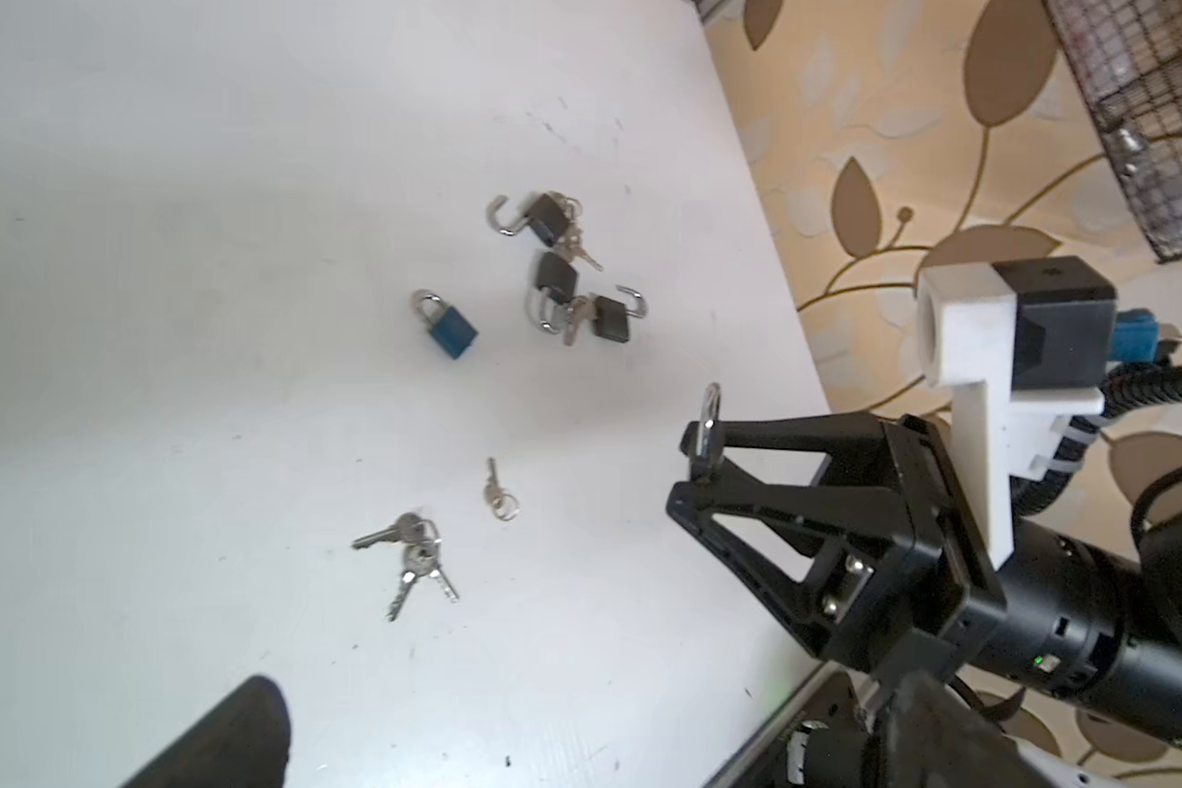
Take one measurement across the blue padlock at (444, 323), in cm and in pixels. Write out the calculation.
Physical size ≈ 4.7 cm
Edges: (415, 292), (467, 348)
Apparent size = √((467 − 415)² + (348 − 292)²) = 76 px
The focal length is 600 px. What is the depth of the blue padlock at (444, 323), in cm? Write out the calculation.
Distance from the camera = focal length × physical size ÷ apparent size = 600 × 4.7 ÷ 76 = 37.1 cm
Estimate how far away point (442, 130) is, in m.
0.43
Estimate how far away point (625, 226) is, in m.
0.54
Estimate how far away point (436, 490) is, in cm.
35.3
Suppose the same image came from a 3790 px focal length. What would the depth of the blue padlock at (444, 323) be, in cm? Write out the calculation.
Distance from the camera = focal length × physical size ÷ apparent size = 3790 × 4.7 ÷ 76 = 234.4 cm
